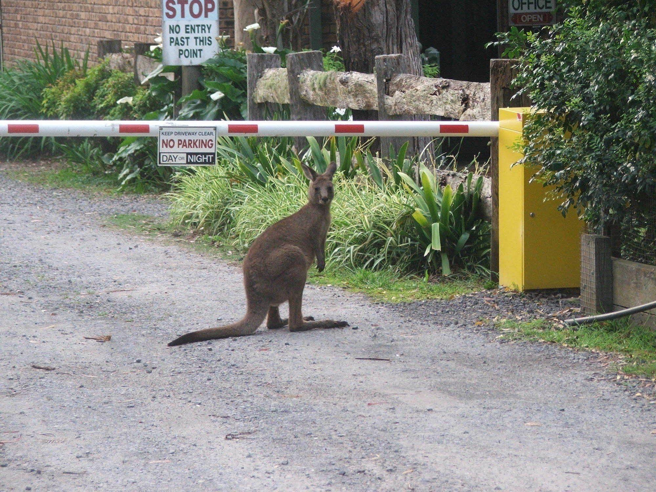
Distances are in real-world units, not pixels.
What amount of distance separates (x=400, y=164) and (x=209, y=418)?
7.62 meters

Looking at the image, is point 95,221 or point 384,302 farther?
point 95,221

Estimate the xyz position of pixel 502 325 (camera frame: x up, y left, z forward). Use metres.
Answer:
(-0.56, -1.22, 12.23)

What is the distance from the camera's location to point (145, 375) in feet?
34.1

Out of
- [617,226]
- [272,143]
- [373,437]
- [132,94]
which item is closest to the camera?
[373,437]

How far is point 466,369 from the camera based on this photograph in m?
10.5

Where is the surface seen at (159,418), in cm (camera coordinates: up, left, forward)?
(-88, 86, 899)

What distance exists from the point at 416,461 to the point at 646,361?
3.04m

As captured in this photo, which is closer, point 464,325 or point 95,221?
point 464,325

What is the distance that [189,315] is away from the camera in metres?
13.2

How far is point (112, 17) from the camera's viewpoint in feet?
114

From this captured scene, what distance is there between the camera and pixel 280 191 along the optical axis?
1781 centimetres

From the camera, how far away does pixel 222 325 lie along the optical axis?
41.3 ft

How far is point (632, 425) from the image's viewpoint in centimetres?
862

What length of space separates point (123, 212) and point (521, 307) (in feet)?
32.2

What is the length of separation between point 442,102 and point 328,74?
3.03 meters

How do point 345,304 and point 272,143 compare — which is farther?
point 272,143

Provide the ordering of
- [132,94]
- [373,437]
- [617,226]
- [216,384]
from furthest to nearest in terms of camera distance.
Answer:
[132,94] > [617,226] > [216,384] > [373,437]

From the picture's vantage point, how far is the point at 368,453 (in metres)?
8.01

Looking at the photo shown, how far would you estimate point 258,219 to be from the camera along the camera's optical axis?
56.5 feet

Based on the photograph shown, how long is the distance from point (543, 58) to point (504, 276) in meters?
2.75

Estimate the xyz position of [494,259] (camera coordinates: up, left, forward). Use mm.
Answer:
(-110, -1356, 14312)

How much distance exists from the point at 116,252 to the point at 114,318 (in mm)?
4666
